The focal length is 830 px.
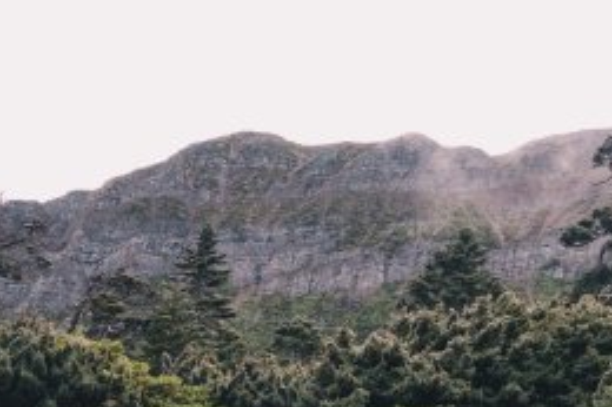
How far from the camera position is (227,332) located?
105ft

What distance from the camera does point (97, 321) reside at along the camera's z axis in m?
32.4

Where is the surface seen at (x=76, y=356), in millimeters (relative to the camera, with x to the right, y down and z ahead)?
(-3657, 2510, 14589)

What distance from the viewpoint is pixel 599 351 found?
48.8ft

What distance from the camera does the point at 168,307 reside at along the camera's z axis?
95.0 feet

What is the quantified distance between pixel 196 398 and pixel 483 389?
196 inches

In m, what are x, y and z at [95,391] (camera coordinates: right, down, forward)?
(-3.22, 2.97, 13.97)

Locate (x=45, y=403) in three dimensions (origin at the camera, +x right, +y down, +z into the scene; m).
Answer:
(-3.92, 3.10, 13.89)

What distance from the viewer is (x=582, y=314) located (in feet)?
52.6

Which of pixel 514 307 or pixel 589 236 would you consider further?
pixel 589 236

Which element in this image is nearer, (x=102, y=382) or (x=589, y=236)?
(x=102, y=382)

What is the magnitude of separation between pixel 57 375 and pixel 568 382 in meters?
8.66

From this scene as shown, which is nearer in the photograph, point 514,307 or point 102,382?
point 102,382

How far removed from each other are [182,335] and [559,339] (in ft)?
50.8

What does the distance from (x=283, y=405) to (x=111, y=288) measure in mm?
20129

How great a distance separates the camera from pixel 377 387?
1461 centimetres

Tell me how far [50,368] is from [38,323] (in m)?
1.93

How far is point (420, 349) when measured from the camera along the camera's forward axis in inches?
669

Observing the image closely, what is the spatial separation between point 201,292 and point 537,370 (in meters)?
21.3

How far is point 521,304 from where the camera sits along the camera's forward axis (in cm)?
1719

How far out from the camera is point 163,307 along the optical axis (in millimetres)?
29005

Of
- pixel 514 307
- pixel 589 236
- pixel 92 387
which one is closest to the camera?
pixel 92 387

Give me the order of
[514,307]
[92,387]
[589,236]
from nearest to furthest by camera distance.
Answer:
[92,387]
[514,307]
[589,236]
